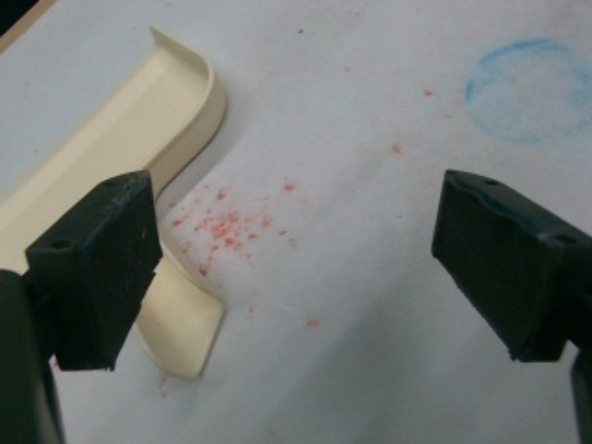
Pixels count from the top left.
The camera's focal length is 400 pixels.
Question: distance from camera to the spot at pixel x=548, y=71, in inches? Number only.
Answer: 6.1

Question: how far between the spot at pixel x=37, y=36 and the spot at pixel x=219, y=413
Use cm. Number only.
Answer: 35.5

